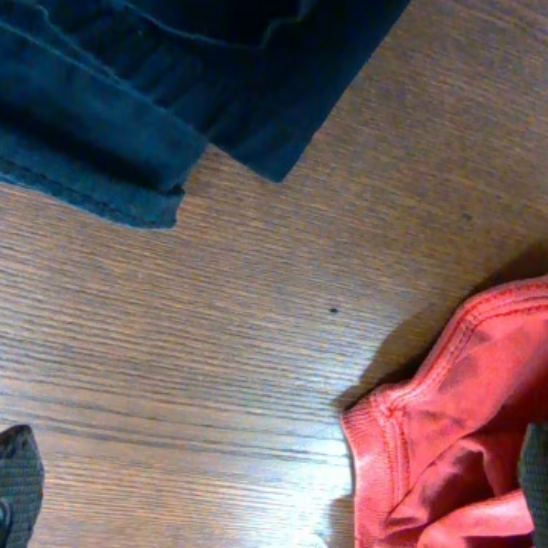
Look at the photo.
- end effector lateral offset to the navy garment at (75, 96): Left by 4.2 cm
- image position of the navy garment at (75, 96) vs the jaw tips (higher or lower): Higher
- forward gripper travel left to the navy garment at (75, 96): 3.5 cm
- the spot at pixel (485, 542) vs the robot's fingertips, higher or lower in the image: Lower
